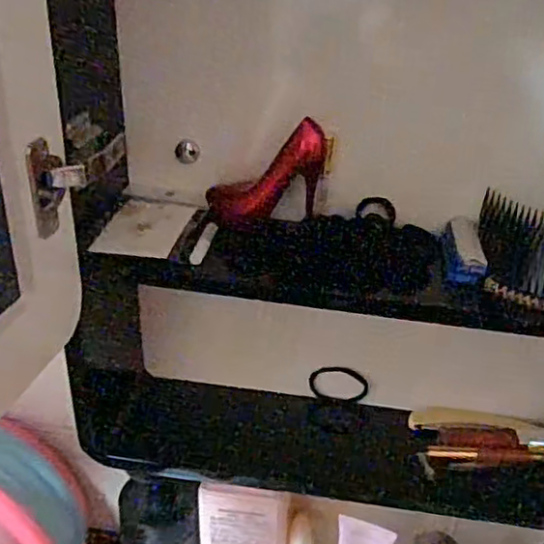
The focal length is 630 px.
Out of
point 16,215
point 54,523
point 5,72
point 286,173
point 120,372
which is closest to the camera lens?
point 5,72

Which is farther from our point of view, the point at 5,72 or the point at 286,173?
the point at 286,173

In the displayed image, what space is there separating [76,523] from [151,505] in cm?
11.1

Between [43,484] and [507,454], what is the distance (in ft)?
1.595

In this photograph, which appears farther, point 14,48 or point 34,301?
point 34,301

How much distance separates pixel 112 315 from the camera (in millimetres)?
559

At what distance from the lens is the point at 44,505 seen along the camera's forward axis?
2.341 feet

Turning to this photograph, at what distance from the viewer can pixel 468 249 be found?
18.22 inches

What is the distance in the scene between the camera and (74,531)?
0.743 m

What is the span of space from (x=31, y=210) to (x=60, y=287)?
6.4 cm

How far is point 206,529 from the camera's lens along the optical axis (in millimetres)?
684

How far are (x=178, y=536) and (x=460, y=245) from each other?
454 millimetres

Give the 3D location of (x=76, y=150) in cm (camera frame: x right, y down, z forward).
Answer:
(-13.0, -8.3, 44.9)

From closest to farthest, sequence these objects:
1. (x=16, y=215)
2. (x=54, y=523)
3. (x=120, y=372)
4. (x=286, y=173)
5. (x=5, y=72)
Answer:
(x=5, y=72), (x=16, y=215), (x=286, y=173), (x=120, y=372), (x=54, y=523)

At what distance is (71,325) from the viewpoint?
472 mm

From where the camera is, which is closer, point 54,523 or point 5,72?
point 5,72

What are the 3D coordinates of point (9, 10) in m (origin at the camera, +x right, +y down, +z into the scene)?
(-0.135, -0.137, 0.350)

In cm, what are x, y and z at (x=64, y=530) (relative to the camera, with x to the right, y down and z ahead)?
(-22.1, 28.1, 73.0)

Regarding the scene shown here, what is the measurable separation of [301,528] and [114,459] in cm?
25.1

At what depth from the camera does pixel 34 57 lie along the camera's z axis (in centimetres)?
37.8

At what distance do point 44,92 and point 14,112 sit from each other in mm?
31

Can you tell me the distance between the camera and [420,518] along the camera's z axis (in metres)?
0.698

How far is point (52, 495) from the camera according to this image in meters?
0.724
